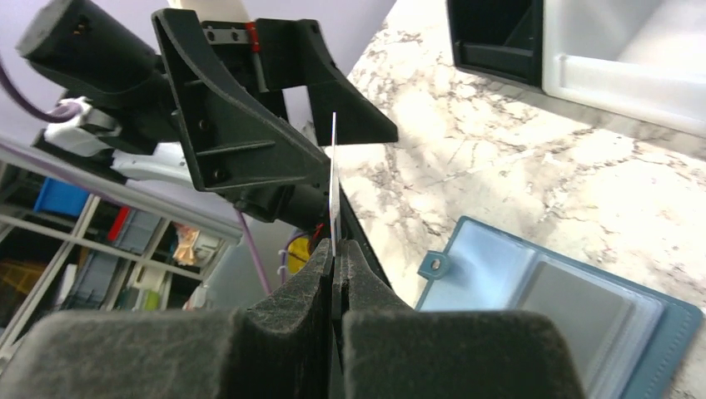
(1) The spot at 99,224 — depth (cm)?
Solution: Approx. 219.7 cm
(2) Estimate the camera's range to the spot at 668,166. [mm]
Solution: Approx. 204 mm
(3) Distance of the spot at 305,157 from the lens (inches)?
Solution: Approx. 7.6 in
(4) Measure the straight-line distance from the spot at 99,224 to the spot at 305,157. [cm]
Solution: Approx. 253.8 cm
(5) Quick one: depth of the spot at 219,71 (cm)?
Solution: Approx. 19.5 cm
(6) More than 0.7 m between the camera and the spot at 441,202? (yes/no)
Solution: No
